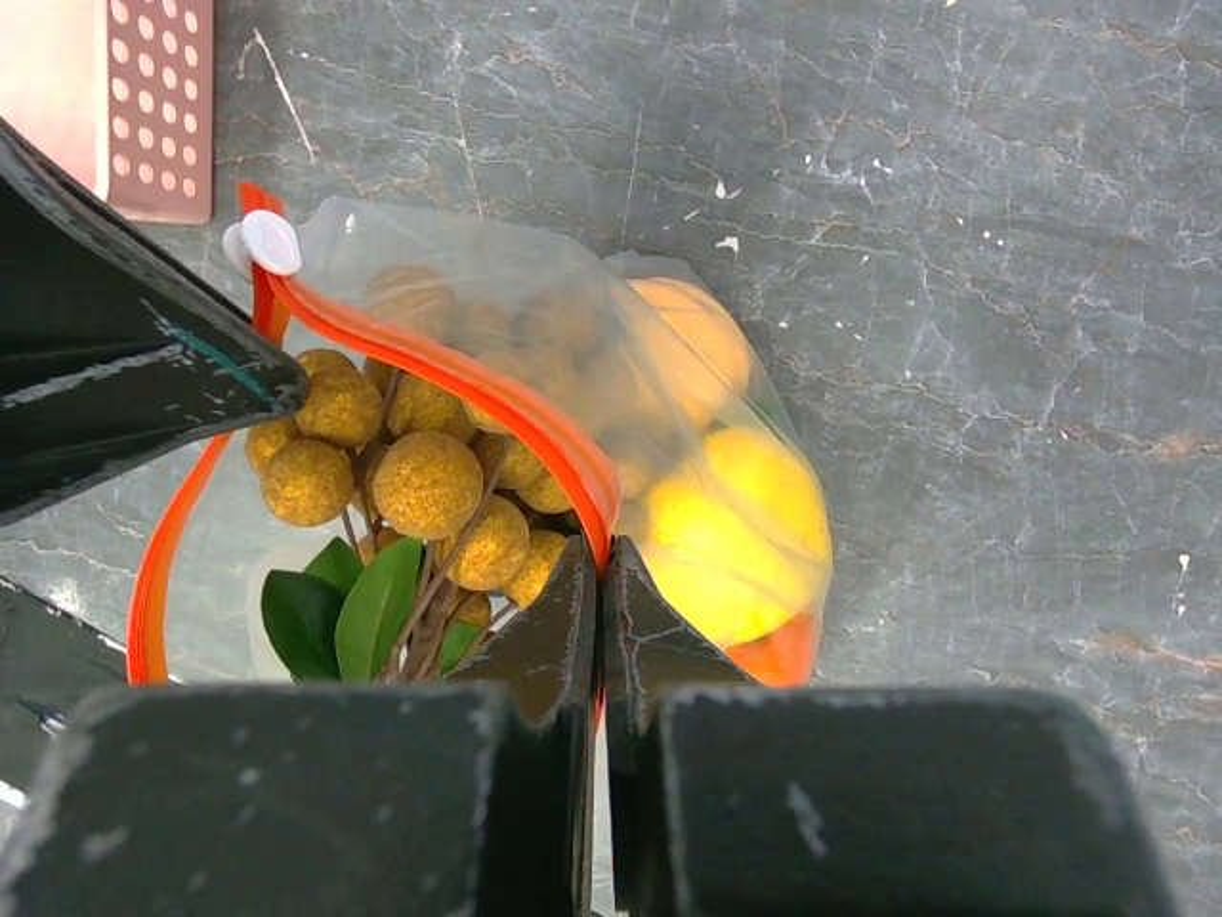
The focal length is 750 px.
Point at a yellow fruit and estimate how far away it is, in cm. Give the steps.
Position in the image: (308, 476)
Opposite edges: (262, 483), (352, 483)
Apparent span = 352 - 262 = 90 px
True span: about 2.1 cm
Distance from the camera = focal length * true span / apparent span = 750 * 2.1 / 90 = 17.5 cm
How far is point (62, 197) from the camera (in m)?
0.118
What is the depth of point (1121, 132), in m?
0.332
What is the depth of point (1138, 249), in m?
0.338
